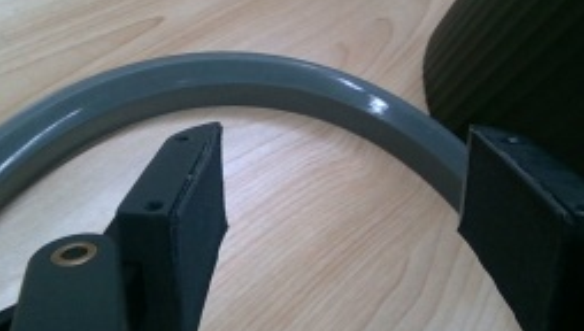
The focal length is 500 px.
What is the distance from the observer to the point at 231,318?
0.177m

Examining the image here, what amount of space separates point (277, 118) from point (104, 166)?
0.250 ft

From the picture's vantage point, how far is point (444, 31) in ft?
0.861

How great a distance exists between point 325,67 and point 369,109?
0.089 ft

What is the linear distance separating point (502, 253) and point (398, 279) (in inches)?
4.92

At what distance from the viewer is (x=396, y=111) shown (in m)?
0.225

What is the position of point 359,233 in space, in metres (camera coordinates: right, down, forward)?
(0.029, 0.028, 0.212)

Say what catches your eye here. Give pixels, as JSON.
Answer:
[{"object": "ring", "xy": [159, 95]}]

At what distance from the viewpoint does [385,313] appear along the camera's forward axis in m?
0.199

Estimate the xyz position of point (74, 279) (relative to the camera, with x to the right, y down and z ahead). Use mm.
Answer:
(-28, 14, 65)

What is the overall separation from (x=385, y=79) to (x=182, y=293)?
0.207 meters

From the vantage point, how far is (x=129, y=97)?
18.5 cm

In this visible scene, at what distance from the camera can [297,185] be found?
21.2 cm

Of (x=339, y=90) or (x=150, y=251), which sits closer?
(x=150, y=251)

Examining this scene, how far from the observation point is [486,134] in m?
0.094

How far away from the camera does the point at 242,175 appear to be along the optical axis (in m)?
0.205

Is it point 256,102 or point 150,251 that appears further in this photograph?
point 256,102

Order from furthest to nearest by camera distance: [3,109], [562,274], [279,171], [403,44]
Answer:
[403,44] → [279,171] → [3,109] → [562,274]
